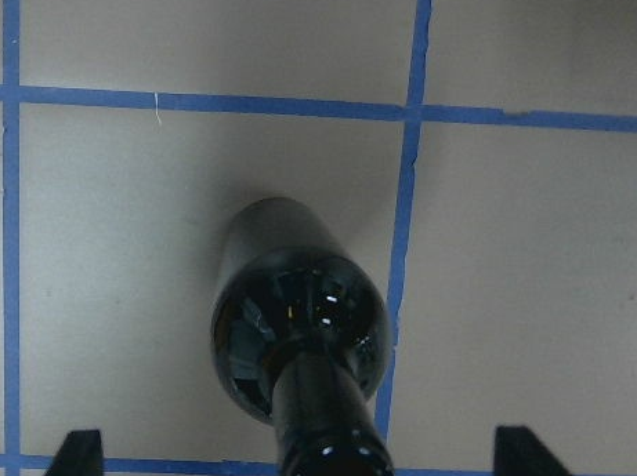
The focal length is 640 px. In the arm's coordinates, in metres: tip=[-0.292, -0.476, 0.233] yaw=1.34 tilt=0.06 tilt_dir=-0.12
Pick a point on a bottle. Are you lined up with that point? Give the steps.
Bottle: at (300, 318)
Going straight down, the gripper lands at: (291, 427)
Error right in the image: about 0.008 m
Error up in the image: about 0.008 m
Image right, in the arm's axes = (cos(yaw), sin(yaw)) = (cos(1.34), sin(1.34)) = (0.229, 0.973)
Image up, in the arm's axes = (-sin(yaw), cos(yaw)) = (-0.973, 0.229)
Move = error right * image right + error up * image up = 0.008 * (0.229, 0.973) + 0.008 * (-0.973, 0.229) = (-0.006, 0.010) m
Goal = tip + move = (-0.292, -0.476) + (-0.006, 0.010) = (-0.298, -0.466) m
Length of the move = sqrt((-0.006)^2 + 0.010^2) = 0.012 m
Lined up (within 0.02 m)? 0.012 < 0.02, so yes
